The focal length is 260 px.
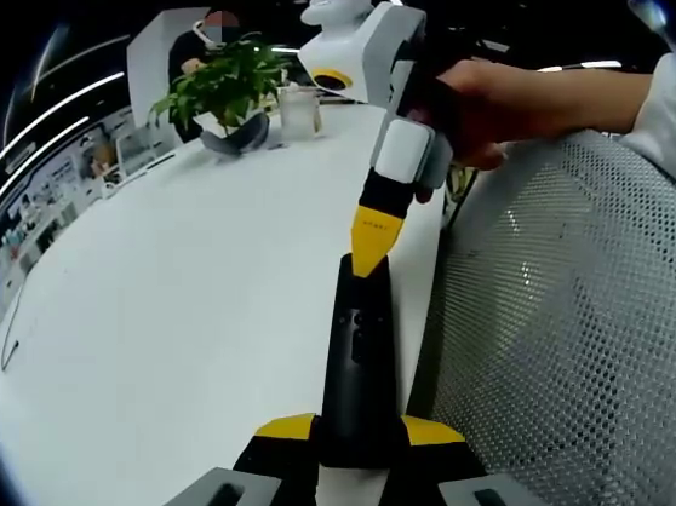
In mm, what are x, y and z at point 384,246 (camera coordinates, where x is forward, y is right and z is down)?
(147, 27, -4)

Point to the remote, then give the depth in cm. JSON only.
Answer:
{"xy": [359, 364], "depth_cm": 12.4}

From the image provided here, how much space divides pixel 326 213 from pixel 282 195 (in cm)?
8.6

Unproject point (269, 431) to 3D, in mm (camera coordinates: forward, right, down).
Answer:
(77, -28, 66)

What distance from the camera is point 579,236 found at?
89mm

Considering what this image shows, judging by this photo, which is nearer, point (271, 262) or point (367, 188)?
point (367, 188)

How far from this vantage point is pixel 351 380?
118 millimetres

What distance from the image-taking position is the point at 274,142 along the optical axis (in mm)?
602

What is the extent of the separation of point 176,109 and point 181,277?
54.2 centimetres

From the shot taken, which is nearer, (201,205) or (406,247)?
(406,247)

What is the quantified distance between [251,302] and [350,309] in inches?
3.38

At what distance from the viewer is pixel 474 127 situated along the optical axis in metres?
0.127

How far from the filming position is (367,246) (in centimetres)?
15.0

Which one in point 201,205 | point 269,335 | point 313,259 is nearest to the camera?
point 269,335

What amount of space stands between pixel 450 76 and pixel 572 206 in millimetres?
101

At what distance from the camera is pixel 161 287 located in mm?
214

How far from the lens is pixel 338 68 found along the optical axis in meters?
0.135

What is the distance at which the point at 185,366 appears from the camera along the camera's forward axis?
0.147 meters
